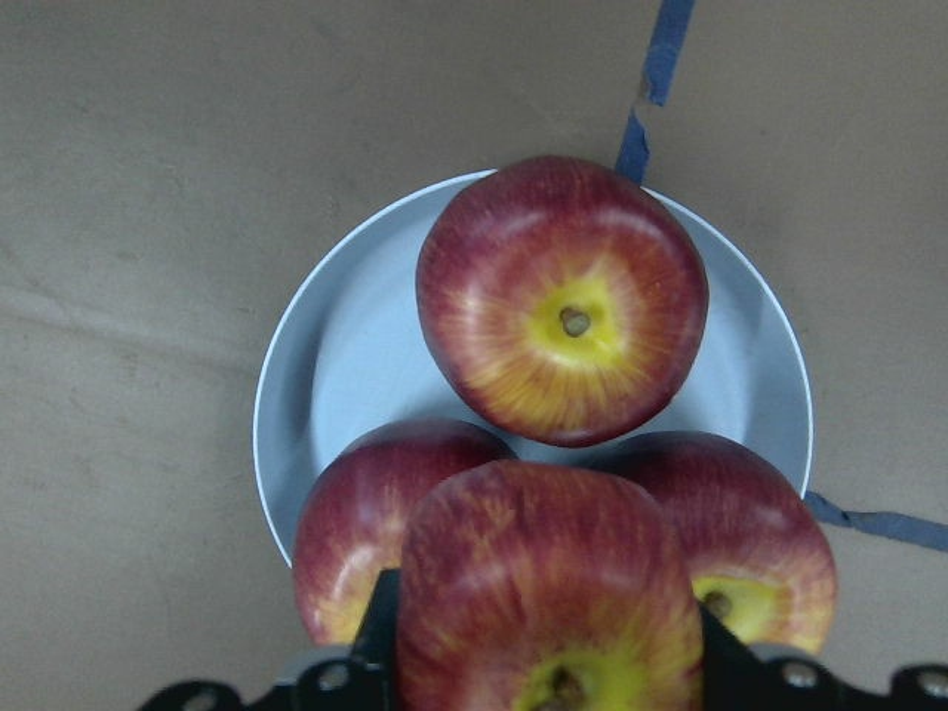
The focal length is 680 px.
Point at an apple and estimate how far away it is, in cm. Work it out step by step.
Position in the image: (548, 600)
Opposite edges: (400, 585), (689, 585)
Apparent size = 689 - 400 = 289 px
Real size ≈ 5.2 cm
Depth = focal length × real size / apparent size = 680 × 5.2 / 289 = 12.2 cm
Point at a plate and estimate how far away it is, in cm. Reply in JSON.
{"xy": [350, 369], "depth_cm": 23.6}
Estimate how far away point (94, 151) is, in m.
0.23
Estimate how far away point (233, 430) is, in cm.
24.7
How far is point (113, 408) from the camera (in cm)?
24.6
